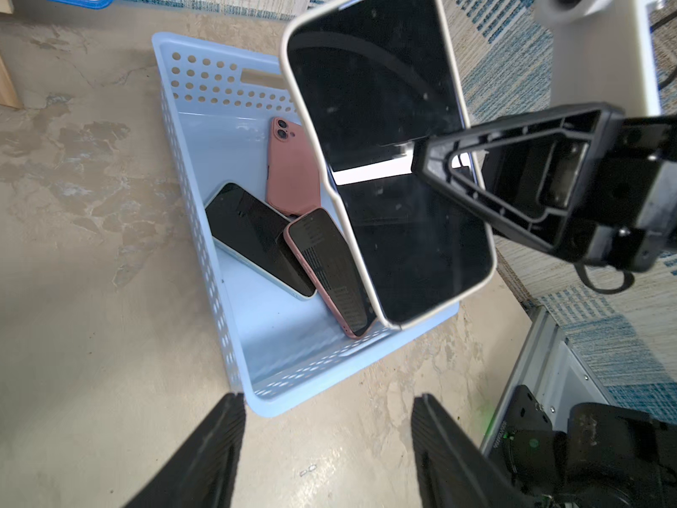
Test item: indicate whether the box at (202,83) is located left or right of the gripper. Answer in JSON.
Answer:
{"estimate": "left"}
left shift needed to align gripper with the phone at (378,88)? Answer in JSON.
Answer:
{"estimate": false}
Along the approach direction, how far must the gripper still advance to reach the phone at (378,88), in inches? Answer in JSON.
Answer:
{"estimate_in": 2.8}
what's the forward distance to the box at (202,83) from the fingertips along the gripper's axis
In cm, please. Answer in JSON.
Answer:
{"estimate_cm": 28.7}
